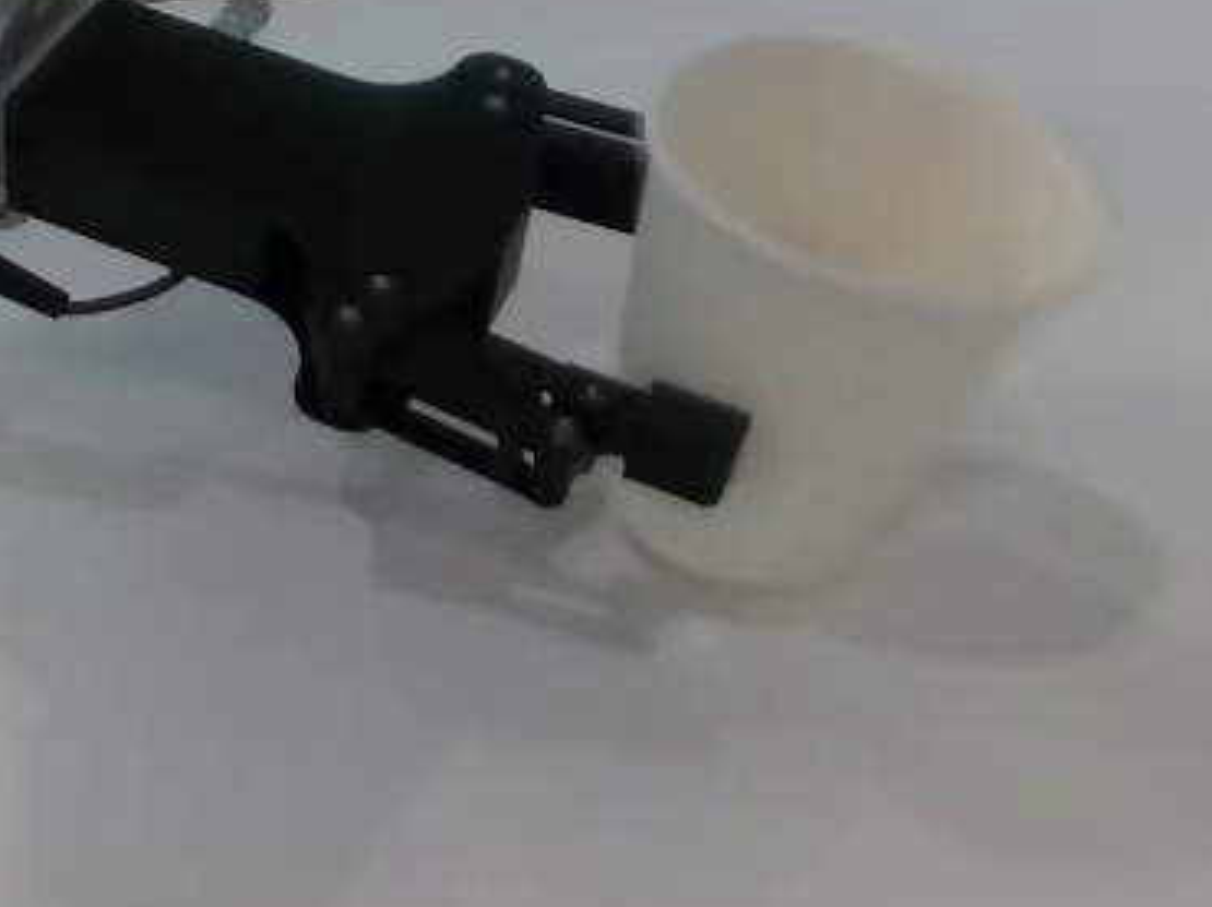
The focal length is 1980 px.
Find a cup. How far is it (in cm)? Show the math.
Pixel: (859, 227)
Endpoints: (651, 173), (950, 428)
Size in the image = √((950 - 651)² + (428 - 173)²) = 393 px
Physical size ≈ 6.9 cm
Distance from the camera = focal length · physical size / size in the image = 1980 · 6.9 / 393 = 34.8 cm
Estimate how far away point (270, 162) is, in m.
0.329
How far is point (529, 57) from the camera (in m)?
0.606
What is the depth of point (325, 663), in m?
0.362
